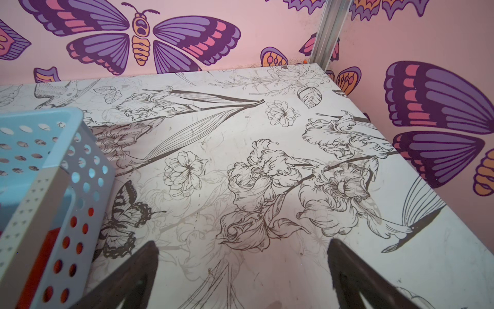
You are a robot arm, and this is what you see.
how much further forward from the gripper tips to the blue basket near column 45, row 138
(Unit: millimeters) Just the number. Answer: 90
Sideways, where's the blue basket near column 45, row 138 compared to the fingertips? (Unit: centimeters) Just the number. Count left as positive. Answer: 19.1
